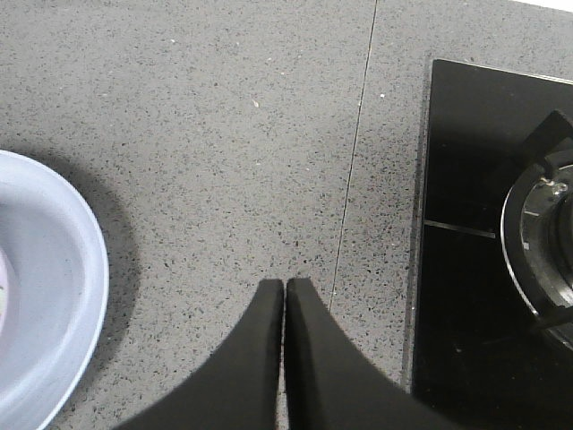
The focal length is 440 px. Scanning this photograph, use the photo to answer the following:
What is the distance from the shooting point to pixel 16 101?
0.376 m

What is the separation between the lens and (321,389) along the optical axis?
2.69 inches

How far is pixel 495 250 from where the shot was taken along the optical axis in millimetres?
341

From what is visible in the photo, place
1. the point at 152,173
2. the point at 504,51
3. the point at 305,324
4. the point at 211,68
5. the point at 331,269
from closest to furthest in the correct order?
the point at 305,324 → the point at 331,269 → the point at 152,173 → the point at 211,68 → the point at 504,51

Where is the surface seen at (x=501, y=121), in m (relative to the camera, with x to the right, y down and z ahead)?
(0.190, -0.072, 0.398)

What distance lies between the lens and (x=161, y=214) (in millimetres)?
340

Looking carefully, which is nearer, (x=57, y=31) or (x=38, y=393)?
(x=38, y=393)

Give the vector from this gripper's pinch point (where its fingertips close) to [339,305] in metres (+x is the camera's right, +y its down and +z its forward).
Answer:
(0.037, 0.045, 0.197)

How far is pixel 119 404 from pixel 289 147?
22.5cm

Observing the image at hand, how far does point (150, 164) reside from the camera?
14.10 inches

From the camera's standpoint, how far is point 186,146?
1.209 feet

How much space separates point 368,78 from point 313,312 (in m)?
0.355

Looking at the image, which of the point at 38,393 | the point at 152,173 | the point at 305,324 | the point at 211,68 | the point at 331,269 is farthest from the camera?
the point at 211,68

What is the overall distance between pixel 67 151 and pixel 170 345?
0.179m

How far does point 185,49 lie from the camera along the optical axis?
1.363 ft

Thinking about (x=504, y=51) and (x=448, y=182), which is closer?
(x=448, y=182)

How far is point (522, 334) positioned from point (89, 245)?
306 mm

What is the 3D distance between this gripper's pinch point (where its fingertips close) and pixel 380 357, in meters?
0.208

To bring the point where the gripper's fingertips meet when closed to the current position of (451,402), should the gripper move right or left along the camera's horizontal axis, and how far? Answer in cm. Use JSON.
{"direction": "right", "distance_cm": 10.6}

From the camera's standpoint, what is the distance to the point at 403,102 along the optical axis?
1.331ft

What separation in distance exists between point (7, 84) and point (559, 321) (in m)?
0.470

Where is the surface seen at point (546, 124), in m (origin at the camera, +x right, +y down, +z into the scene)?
(0.196, -0.059, 0.340)

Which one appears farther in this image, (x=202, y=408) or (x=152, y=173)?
(x=152, y=173)

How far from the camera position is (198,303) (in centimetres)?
31.1

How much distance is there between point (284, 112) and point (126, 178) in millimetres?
144

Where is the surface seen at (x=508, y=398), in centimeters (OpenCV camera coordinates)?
(14.4, 12.9, 29.4)

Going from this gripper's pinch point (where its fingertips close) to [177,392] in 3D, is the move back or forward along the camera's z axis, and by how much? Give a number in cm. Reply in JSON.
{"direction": "back", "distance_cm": 5.4}
